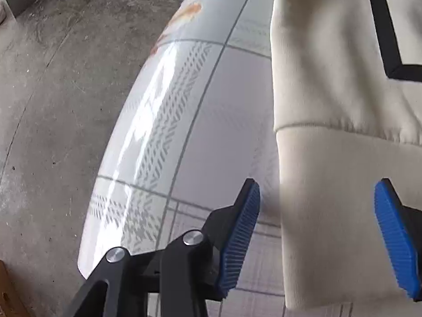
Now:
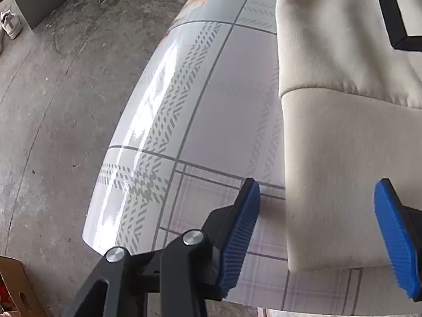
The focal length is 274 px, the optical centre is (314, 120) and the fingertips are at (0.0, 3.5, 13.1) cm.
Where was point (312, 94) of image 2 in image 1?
[309, 132]
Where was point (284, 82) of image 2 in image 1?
[279, 117]
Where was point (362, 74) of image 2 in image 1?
[358, 108]
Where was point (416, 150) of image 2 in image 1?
[406, 187]
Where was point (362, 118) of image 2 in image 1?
[357, 156]
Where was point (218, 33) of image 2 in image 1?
[208, 55]
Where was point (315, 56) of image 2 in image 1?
[311, 87]
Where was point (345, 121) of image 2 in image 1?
[341, 160]
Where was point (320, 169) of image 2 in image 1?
[316, 207]
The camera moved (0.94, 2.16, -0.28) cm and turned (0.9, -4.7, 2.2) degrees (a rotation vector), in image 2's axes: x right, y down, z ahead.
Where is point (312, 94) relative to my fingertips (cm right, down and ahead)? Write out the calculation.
Match in image 1: (309, 132)
Lens distortion: small
Without the rotation = (309, 132) rotated by (-0.9, 4.7, -2.2) degrees = (332, 136)
Parallax in y = 136 - 94 = 42 px
Pixels from centre = 136 - 120 = 16 px
Depth = (focal length * move down - pixels from centre * move ahead) / parallax = (274 * 2.16 - 16 * (-0.28)) / 42 = (591.84 - (-4.48)) / 42 = 596.32 / 42 = 14.2 cm
Right of the camera = (x - centre x) * depth / focal length = (312 - 314) * 14.2 / 274 = -0.1 cm
Down from the camera = (y - centre y) * depth / focal length = (94 - 120) * 14.2 / 274 = -1.3 cm
Offset = (right, down, depth) - fingertips = (-0.1, -1.3, 14.2) - (0.0, 3.5, 13.1) = (-0.1, -4.8, 1.1) cm
Is that point where the fingertips would close? no
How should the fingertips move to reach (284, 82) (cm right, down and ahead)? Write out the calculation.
Match in image 1: (279, 117)
Lens distortion: small
Without the rotation = (279, 117) rotated by (-0.9, 4.7, -2.2) degrees = (302, 122)
Parallax in y = 122 - 82 = 40 px
Pixels from centre = 122 - 120 = 2 px
Depth = (focal length * move down - pixels from centre * move ahead) / parallax = (274 * 2.16 - 2 * (-0.28)) / 40 = (591.84 - (-0.56)) / 40 = 592.4 / 40 = 14.8 cm
Right of the camera = (x - centre x) * depth / focal length = (284 - 314) * 14.8 / 274 = -1.6 cm
Down from the camera = (y - centre y) * depth / focal length = (82 - 120) * 14.8 / 274 = -2.1 cm
Offset = (right, down, depth) - fingertips = (-1.6, -2.1, 14.8) - (0.0, 3.5, 13.1) = (-1.6, -5.6, 1.7) cm
Is that point where the fingertips would close? no
